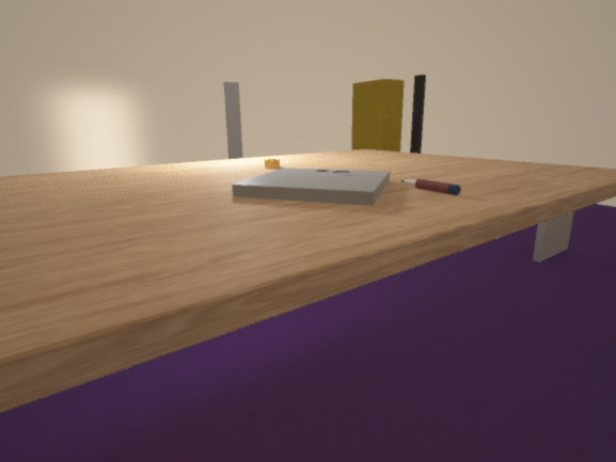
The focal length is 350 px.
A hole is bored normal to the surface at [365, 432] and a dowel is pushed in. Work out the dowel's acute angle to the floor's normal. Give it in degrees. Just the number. 0
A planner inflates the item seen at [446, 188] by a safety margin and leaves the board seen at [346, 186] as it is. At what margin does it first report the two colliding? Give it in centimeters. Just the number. 2
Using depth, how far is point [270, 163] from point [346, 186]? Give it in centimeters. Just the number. 40
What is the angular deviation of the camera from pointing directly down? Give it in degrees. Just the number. 72
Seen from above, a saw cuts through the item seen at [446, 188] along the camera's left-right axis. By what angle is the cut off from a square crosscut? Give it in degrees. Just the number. 33
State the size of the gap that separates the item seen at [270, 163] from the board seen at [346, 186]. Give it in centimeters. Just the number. 15
